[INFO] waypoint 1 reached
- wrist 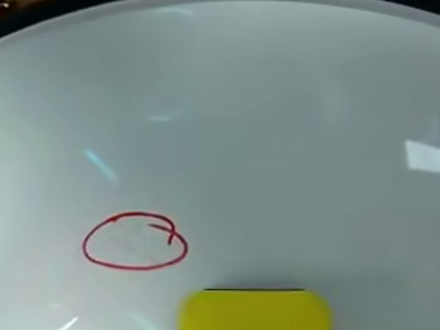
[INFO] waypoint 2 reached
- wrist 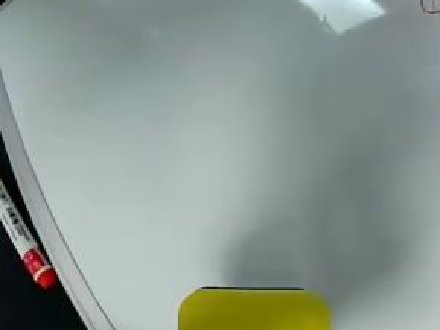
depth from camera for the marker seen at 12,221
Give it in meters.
0.199 metres
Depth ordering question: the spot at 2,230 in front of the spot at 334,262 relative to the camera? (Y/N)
N
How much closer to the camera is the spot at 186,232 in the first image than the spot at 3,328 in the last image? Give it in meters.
0.058 metres
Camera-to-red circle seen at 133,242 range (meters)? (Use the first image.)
0.131 metres
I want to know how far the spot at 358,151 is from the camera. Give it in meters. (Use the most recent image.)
0.175 metres
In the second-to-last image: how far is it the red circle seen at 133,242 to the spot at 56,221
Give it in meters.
0.043 metres
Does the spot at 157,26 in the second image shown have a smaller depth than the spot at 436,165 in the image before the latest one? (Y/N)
N
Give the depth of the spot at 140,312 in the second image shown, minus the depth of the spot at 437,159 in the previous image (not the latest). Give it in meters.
0.039 metres
